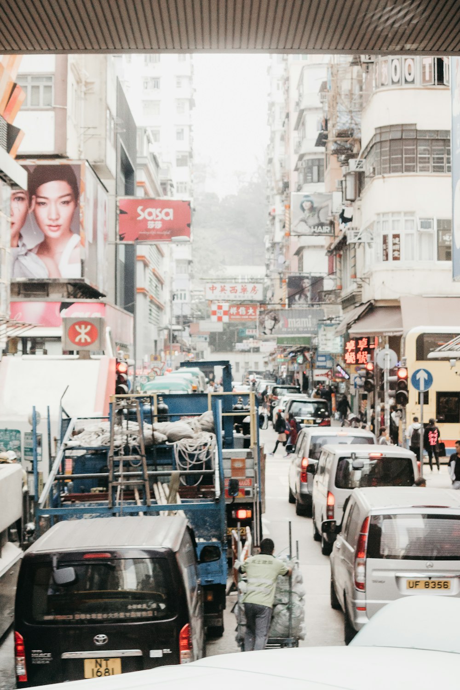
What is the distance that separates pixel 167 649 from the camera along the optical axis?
624 centimetres

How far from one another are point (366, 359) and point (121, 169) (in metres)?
25.7

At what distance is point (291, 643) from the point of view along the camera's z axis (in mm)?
8250

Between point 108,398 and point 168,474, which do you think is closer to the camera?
point 168,474

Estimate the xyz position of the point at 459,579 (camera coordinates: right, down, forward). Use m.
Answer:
(2.12, 2.17, 8.25)

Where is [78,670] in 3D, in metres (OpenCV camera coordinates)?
(-1.04, 2.25, 6.16)

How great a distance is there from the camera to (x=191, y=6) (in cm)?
828

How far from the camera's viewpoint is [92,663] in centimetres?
614

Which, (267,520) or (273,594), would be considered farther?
(267,520)

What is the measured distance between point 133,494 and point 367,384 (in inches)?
615

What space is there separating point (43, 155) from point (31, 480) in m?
23.6

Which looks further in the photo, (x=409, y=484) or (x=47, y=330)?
(x=47, y=330)

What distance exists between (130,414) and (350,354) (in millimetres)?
22897

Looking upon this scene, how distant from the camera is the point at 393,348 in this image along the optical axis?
34.9 metres

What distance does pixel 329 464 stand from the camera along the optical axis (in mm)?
13883

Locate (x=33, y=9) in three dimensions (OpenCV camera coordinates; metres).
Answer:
(-1.82, -3.12, 8.30)

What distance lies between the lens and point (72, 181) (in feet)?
118

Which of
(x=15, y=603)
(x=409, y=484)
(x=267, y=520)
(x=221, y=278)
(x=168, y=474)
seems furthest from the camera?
(x=221, y=278)

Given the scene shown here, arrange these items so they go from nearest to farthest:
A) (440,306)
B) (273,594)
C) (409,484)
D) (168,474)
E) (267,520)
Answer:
1. (273,594)
2. (168,474)
3. (409,484)
4. (267,520)
5. (440,306)

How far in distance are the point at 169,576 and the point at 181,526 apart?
0.89m

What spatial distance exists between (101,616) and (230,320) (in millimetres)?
51281

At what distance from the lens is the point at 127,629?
6.21m

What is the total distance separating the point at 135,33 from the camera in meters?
8.80
